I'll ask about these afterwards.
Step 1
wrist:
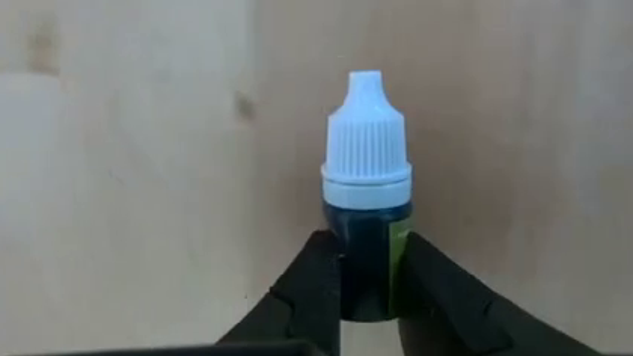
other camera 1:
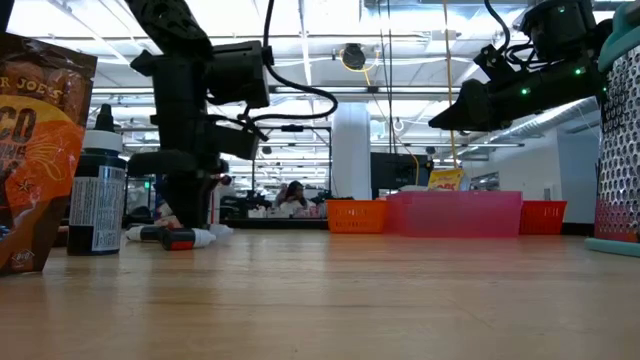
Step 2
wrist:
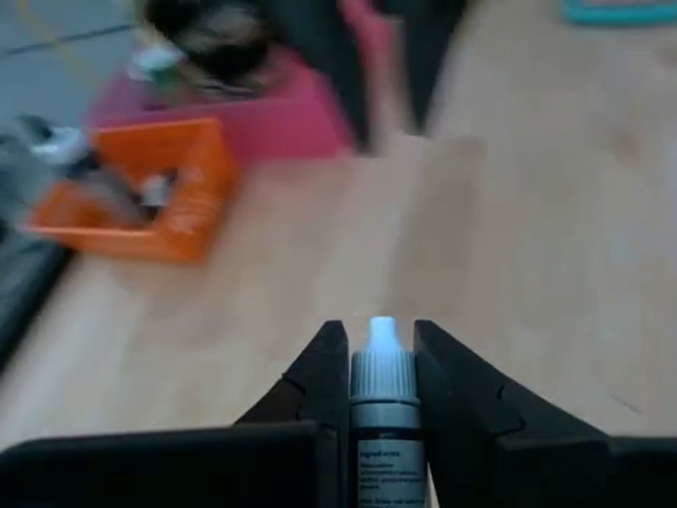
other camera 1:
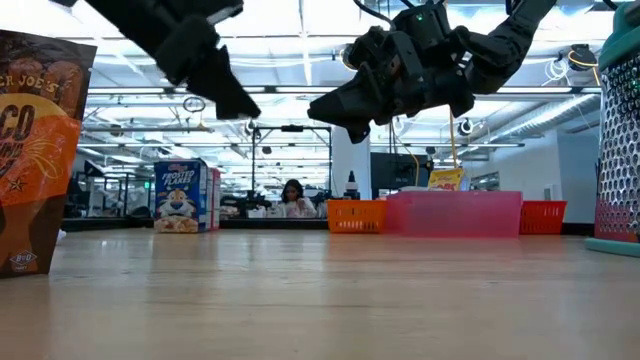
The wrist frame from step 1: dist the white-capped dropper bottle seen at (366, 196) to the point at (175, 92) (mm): 52
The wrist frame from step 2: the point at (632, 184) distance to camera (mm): 270
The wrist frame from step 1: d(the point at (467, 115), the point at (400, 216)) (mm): 28
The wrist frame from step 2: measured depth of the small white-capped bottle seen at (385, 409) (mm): 86
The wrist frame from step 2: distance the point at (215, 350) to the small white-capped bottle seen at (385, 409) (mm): 243
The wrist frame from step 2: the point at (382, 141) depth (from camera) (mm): 364
